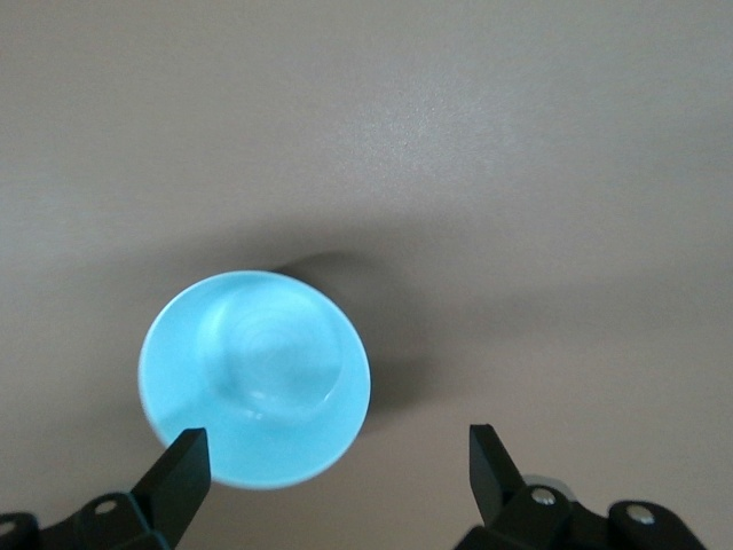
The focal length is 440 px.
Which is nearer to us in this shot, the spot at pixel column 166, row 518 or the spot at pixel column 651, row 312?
the spot at pixel column 166, row 518
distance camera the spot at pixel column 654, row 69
244 mm
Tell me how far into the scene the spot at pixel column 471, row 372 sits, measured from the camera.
280 mm
